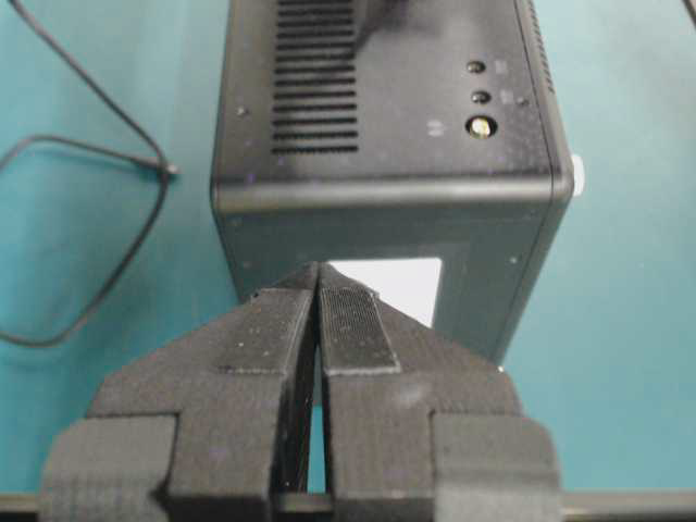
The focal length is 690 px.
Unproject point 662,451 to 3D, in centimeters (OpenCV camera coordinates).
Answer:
(17.8, 10.6, 37.3)

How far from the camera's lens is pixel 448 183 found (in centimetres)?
23.0

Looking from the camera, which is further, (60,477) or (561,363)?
(561,363)

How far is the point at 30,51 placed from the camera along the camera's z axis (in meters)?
0.574

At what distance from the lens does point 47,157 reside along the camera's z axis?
20.14 inches

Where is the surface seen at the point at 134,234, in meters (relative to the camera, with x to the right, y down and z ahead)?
(-0.137, -0.015, 0.470)

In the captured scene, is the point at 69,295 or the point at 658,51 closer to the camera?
the point at 69,295

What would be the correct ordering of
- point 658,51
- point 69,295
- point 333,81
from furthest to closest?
1. point 658,51
2. point 69,295
3. point 333,81

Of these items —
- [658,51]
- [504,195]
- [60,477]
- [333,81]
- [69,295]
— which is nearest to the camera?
[60,477]

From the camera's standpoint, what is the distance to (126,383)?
0.086 meters

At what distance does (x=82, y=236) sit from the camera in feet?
1.544

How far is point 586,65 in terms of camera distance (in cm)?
53.7

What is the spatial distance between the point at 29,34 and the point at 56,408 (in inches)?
13.64

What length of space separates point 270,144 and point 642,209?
31.8 centimetres

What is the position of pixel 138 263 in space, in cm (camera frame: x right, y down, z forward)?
(-13.0, 0.5, 45.7)

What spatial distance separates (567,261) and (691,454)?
0.133 meters

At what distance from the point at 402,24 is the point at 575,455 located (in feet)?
0.814

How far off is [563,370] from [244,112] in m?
0.255

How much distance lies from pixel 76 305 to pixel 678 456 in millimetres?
366

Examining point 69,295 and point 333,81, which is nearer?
point 333,81

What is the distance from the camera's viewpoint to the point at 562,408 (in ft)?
1.279

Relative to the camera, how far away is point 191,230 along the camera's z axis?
470 millimetres

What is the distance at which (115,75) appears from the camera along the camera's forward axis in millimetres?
554
